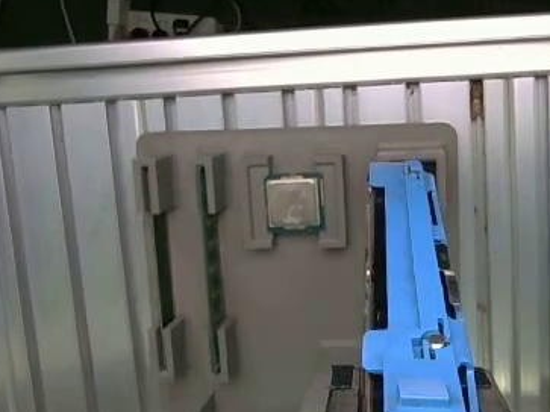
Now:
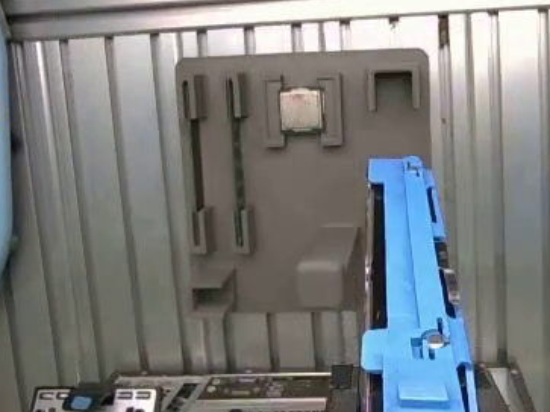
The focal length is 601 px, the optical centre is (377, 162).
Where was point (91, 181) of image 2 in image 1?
[37, 280]
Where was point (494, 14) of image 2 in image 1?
[542, 79]
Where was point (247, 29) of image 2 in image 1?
[226, 97]
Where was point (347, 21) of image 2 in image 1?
[353, 88]
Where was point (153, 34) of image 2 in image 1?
[110, 101]
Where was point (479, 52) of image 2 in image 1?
[522, 127]
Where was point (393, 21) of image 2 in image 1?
[411, 88]
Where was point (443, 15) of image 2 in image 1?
[475, 80]
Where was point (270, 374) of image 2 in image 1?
out of view
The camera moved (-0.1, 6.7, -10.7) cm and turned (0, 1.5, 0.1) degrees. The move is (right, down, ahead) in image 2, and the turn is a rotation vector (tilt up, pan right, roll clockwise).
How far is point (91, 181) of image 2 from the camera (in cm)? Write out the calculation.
Same point in image 1: (37, 280)
Lens distortion: small
Without the rotation = (37, 280) rotated by (0, -1.5, -0.1) degrees = (16, 282)
Disparity in y = 282 - 181 = 101 px
Pixels from centre = 282 - 162 = 120 px
Depth = (focal length × move down - pixels from centre × move ahead) / disparity = (601 × 6.7 - 120 × (-10.7)) / 101 = (4026.7 - (-1284)) / 101 = 5310.7 / 101 = 52.6 cm
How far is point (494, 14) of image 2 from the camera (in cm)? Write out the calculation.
Same point in image 1: (542, 79)
Lens distortion: small
Without the rotation = (542, 79) rotated by (0, -1.5, -0.1) degrees = (525, 79)
Disparity in y = 79 - 14 = 65 px
Pixels from centre = 79 - 162 = -83 px
Depth = (focal length × move down - pixels from centre × move ahead) / disparity = (601 × 6.7 - (-83) × (-10.7)) / 65 = (4026.7 - 888.1) / 65 = 3138.6 / 65 = 48.3 cm
